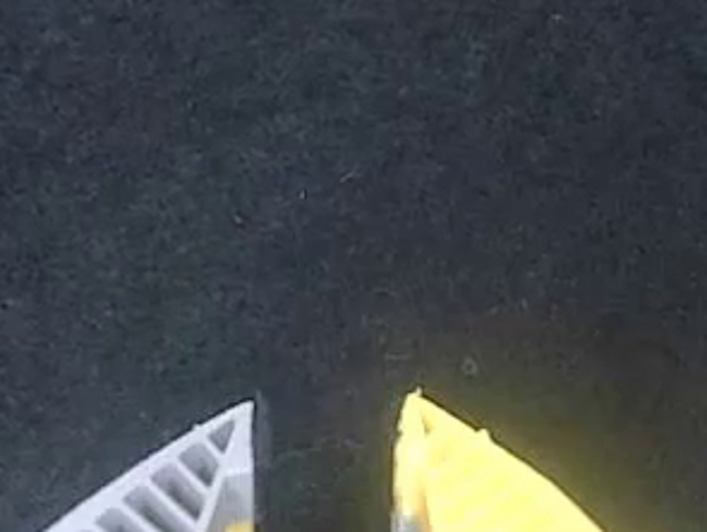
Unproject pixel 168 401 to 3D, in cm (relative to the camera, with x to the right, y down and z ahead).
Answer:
(-2.8, 2.1, 16.7)

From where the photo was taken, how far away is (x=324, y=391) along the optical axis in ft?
0.57

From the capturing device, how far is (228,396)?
6.66 inches

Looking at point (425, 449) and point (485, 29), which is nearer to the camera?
point (425, 449)

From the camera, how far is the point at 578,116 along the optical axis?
7.68 inches

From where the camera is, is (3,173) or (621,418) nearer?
(3,173)

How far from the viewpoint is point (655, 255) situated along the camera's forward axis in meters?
0.20

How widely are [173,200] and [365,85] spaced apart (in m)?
0.04

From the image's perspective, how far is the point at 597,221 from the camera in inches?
7.60

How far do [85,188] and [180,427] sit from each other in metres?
0.04

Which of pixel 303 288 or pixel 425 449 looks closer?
pixel 425 449

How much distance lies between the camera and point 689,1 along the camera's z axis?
8.11 inches

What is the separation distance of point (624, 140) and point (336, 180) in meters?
0.06

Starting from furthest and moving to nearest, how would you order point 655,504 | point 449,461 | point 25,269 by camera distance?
point 655,504 > point 25,269 > point 449,461

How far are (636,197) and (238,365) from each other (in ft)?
0.26

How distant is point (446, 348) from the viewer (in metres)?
0.18

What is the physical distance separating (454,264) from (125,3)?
6.8 cm

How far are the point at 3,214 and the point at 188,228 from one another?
27 millimetres

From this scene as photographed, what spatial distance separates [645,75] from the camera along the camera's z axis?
0.659 feet

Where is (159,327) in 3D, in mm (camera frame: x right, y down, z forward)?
(-30, 9, 168)

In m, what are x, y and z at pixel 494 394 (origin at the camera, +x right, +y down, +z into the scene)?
(0.024, 0.022, 0.182)

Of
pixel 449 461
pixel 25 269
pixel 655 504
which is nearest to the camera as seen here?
pixel 449 461

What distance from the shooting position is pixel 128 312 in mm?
167
